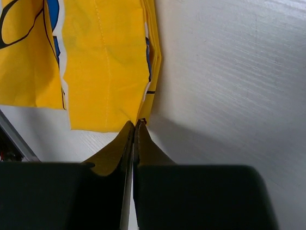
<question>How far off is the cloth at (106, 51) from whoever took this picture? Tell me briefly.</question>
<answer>From where the picture was taken, the cloth at (106, 51) is about 16.2 centimetres away.</answer>
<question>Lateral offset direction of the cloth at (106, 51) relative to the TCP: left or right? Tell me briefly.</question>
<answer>For alignment with the cloth at (106, 51), the direction of travel is left.</answer>
